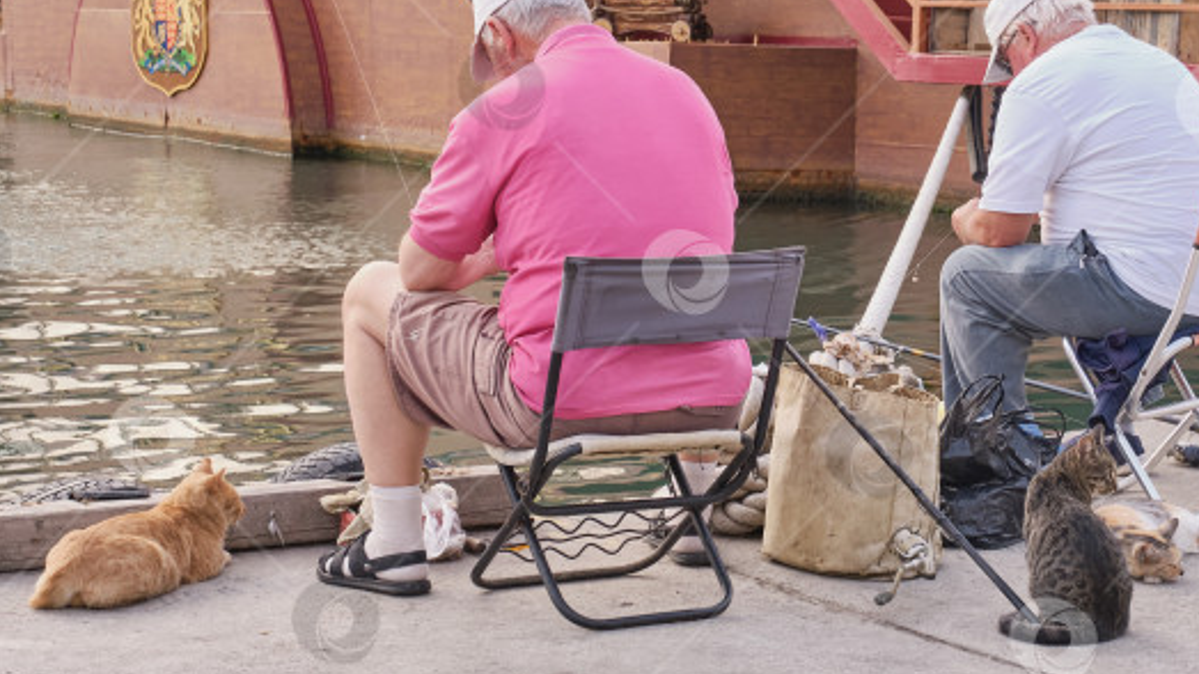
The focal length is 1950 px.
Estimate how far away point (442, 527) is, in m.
4.328
